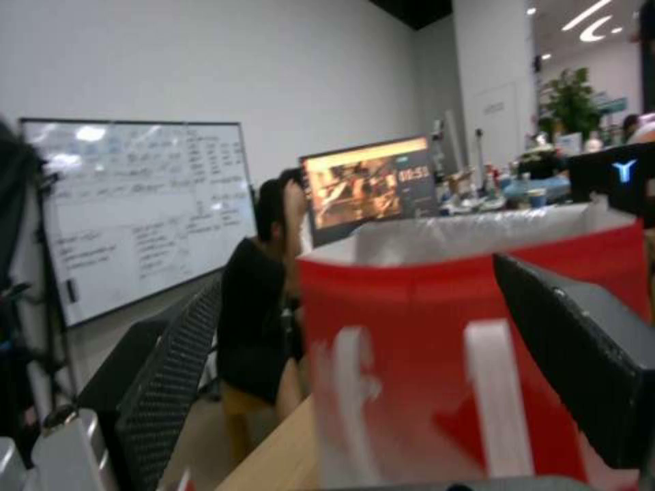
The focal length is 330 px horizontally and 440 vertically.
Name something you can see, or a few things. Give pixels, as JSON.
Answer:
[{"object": "takeout bag", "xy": [477, 354]}]

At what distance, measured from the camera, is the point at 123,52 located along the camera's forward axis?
2.304m

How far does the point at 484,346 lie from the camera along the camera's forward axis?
211 mm

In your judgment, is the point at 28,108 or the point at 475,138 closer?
the point at 28,108

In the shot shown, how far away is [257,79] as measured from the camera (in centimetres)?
324.3

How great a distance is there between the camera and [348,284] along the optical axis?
0.914ft

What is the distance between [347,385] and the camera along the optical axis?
0.278m

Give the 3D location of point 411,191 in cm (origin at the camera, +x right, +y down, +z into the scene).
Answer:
(39.0, -19.7, 152.4)

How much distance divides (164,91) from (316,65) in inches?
78.19

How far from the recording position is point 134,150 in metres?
2.231

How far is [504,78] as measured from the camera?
5216 millimetres

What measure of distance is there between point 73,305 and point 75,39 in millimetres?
1271

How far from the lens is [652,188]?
1225 millimetres

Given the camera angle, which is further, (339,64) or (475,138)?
(475,138)

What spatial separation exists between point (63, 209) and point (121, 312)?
2.016 feet

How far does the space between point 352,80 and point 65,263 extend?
373.8 cm

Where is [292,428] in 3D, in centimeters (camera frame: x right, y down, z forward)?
(-6.9, 27.6, 67.4)

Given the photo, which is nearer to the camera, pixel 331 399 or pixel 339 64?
pixel 331 399
